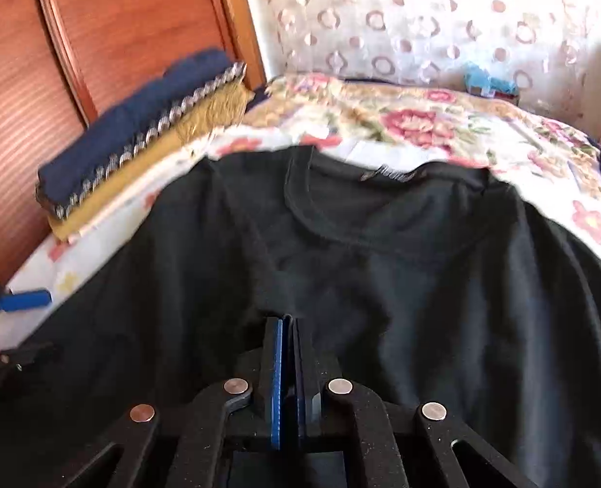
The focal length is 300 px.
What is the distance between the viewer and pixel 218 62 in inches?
13.95

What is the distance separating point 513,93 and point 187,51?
157.9 cm

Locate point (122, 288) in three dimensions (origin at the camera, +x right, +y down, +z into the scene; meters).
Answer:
(-0.117, 0.029, 0.176)

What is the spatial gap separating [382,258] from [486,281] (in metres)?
0.058

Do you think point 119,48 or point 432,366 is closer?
point 432,366

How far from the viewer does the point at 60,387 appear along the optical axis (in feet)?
0.419

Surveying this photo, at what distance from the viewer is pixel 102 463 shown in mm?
39

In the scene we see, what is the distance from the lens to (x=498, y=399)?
0.310 feet

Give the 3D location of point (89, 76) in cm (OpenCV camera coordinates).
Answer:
(-59.9, -49.0, 61.6)

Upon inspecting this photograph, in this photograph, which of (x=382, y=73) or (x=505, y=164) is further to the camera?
(x=382, y=73)

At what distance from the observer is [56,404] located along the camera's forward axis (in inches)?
4.72

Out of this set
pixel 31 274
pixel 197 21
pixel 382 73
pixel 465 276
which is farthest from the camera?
pixel 382 73

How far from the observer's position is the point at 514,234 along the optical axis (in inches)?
5.61

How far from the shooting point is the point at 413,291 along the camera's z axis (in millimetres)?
145

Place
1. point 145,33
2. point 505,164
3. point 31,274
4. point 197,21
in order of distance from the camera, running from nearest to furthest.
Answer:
point 31,274 < point 505,164 < point 145,33 < point 197,21

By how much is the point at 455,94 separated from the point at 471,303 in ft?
3.822

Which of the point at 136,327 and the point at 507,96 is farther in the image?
the point at 507,96

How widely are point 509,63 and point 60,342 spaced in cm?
200.0

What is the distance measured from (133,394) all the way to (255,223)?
12.4 cm

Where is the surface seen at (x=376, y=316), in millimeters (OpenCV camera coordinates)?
(35, 33, 135)

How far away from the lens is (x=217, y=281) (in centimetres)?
16.0

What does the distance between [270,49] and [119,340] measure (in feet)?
7.392

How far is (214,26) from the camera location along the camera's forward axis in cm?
95.2
